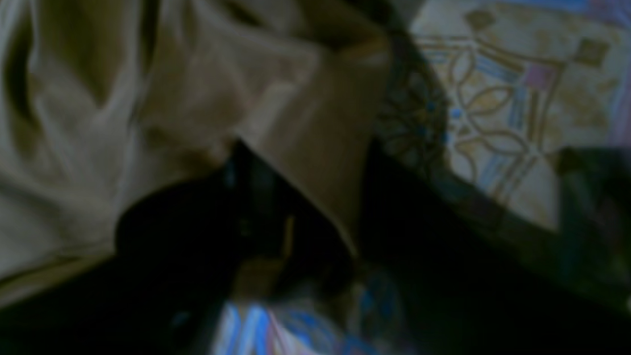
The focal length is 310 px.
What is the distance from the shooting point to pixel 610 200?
84 millimetres

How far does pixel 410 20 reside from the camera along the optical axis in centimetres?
9.5

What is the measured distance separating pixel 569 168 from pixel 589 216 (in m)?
0.014

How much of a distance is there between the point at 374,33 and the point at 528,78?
0.151 ft

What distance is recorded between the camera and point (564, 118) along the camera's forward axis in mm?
86

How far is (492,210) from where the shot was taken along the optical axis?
92 millimetres

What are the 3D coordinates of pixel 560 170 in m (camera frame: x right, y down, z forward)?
(0.068, -0.002, 0.087)

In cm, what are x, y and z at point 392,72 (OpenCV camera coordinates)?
(2.3, -3.2, 9.4)

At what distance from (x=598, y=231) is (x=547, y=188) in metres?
0.017

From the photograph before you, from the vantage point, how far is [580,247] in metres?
0.085

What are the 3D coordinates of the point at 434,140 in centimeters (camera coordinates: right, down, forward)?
(3.7, -1.2, 9.7)

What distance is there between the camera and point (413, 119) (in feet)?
0.316

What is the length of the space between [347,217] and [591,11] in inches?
3.44

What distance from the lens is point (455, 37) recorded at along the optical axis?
0.094 meters

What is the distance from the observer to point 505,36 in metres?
0.090

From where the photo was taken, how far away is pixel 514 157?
9.0 cm

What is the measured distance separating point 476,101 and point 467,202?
0.100ft
